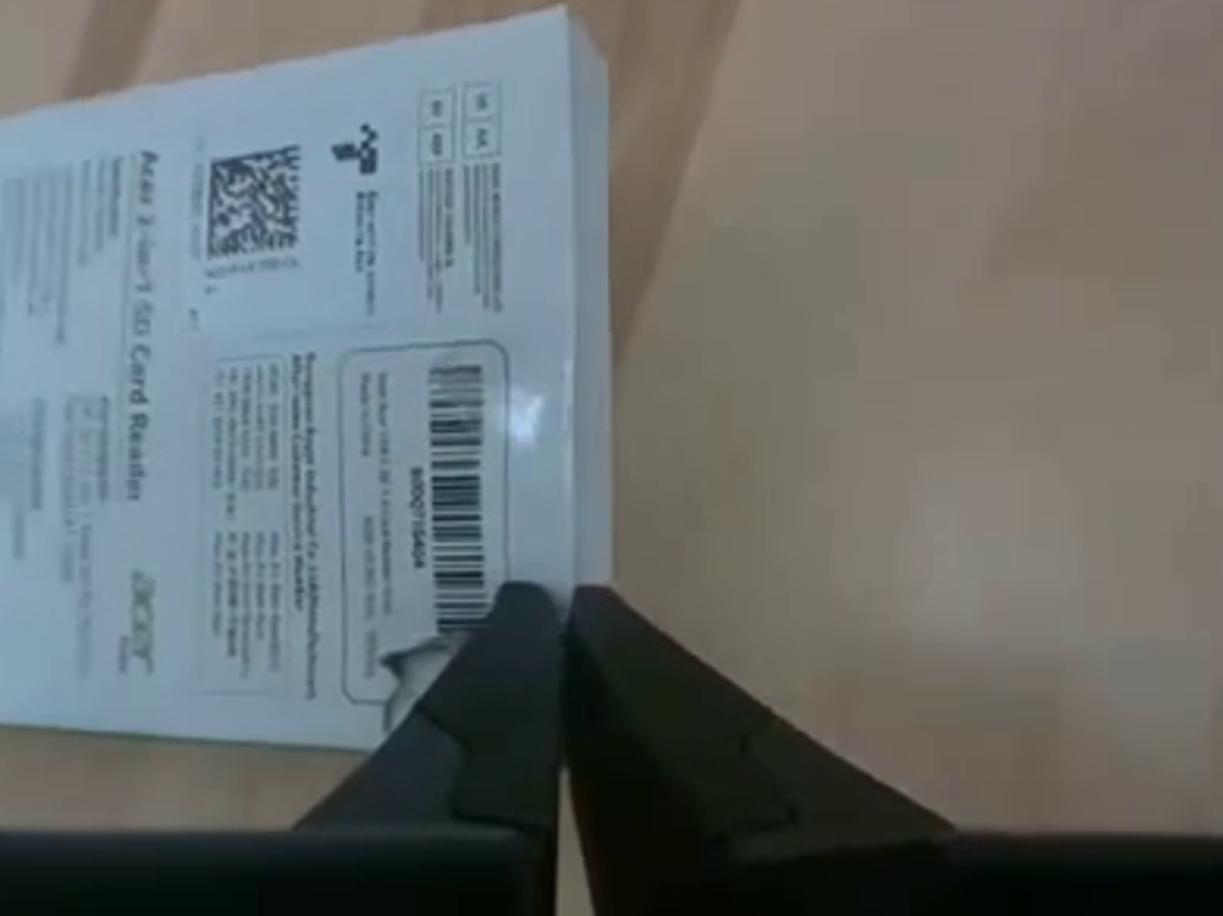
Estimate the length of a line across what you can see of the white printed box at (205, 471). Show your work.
Real span ≈ 8.2 cm
Edges: (205, 79), (205, 735)
Span in the image = 735 - 79 = 656 px
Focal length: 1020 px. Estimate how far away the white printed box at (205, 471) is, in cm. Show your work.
Depth = focal length * real span / span in the image = 1020 * 8.2 / 656 = 12.8 cm
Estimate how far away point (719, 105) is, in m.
0.15
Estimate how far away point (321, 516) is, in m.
0.12
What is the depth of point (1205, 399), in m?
0.13
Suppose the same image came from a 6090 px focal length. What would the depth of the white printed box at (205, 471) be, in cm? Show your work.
Depth = focal length * real span / span in the image = 6090 * 8.2 / 656 = 76.1 cm
